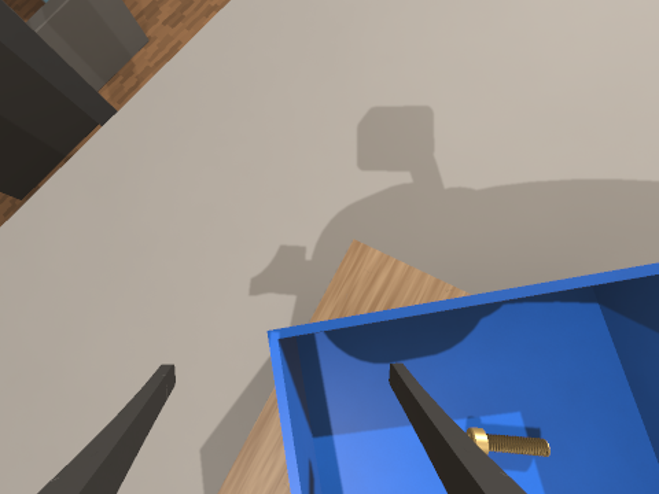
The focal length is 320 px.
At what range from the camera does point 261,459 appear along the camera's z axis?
17.1cm

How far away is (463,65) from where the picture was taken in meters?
0.231

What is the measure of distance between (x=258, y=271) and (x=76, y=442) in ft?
0.522

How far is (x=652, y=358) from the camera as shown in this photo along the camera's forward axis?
0.528 feet

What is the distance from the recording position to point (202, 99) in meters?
0.234

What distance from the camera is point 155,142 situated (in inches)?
8.95

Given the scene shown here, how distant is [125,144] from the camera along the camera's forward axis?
228mm

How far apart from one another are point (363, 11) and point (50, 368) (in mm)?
330

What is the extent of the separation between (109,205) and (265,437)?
0.192 m

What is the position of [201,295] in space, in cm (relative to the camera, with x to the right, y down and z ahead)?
(-8.5, 3.2, 19.7)

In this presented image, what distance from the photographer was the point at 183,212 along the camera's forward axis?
21.2 centimetres

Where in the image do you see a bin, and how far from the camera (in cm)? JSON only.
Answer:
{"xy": [529, 376], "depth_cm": 17.7}

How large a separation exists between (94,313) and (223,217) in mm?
110

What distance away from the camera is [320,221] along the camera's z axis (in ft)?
0.679

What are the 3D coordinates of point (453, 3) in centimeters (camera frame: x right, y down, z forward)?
(8.0, -16.4, 24.3)

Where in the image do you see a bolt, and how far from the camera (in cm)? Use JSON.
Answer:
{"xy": [508, 443], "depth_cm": 16.1}
